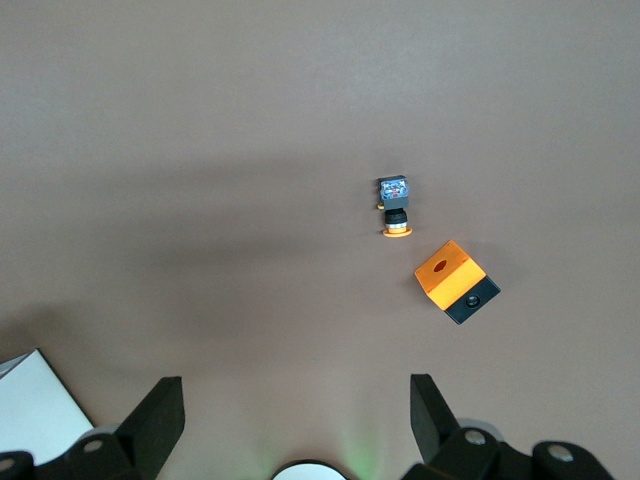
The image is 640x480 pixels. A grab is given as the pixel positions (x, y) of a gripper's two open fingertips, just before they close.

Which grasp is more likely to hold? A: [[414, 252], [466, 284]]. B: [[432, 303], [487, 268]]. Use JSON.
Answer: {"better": "B", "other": "finger_hits_object"}

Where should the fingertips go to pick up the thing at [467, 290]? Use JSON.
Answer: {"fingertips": [[433, 306], [480, 258]]}

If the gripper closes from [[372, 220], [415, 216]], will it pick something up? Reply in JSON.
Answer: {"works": true}

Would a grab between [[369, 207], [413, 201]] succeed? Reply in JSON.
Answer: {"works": true}

